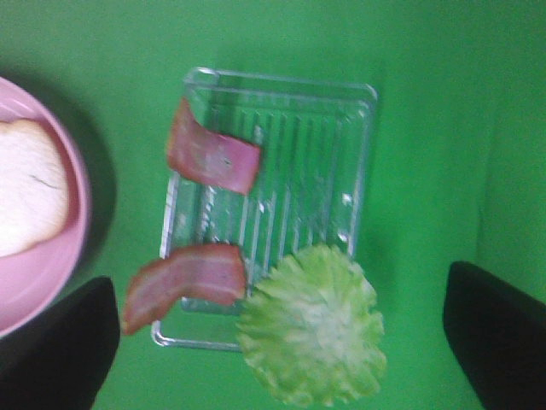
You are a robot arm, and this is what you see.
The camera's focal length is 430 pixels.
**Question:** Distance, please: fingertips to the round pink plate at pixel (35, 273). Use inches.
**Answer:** Right now, the round pink plate at pixel (35, 273) is 11.3 inches from the gripper tips.

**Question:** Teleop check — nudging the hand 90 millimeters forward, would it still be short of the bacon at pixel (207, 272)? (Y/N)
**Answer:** Y.

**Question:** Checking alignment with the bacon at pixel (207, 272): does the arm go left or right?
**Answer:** For alignment with the bacon at pixel (207, 272), the direction of travel is left.

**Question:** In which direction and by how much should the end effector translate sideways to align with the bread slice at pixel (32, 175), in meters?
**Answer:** Centering the tool tip on the bread slice at pixel (32, 175) calls for a sideways translation of 0.173 meters to the left.

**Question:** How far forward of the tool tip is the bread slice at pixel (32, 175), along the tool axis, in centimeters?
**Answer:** The remaining forward travel before the fingers are even with the bread slice at pixel (32, 175) is 20.2 centimeters.

